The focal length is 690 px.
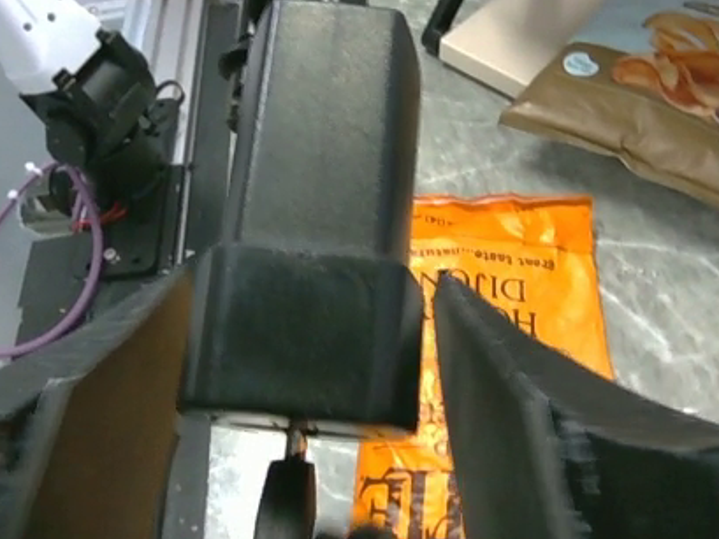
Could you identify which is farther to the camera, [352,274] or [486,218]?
[486,218]

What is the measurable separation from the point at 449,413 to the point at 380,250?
0.034 metres

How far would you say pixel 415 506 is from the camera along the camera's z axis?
1.308 feet

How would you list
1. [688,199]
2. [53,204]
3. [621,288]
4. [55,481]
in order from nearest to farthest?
[55,481], [621,288], [688,199], [53,204]

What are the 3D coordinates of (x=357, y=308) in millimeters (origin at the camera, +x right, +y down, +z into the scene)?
(0, 7, 134)

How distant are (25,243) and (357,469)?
13.96 inches

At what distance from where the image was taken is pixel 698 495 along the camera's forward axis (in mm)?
48

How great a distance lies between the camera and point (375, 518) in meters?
0.403

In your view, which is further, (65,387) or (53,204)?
(53,204)

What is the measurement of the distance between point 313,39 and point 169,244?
0.439 m

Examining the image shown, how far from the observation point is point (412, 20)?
2.259 feet

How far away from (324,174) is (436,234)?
367 millimetres

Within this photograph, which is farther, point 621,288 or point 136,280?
point 136,280

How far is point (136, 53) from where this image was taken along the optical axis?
51.6 centimetres

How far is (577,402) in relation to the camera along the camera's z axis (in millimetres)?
82

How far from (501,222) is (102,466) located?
43.8 centimetres

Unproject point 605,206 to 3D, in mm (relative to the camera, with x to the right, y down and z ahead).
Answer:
(190, -50, 539)

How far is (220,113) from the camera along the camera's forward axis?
2.139 ft

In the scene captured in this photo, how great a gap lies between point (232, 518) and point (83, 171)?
291mm

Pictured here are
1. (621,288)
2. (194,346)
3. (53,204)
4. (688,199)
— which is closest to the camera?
(194,346)

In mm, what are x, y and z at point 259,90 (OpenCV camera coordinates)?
(-22, -39, 149)

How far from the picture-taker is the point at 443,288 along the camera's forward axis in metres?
0.137

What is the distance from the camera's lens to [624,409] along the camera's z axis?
8.0 centimetres
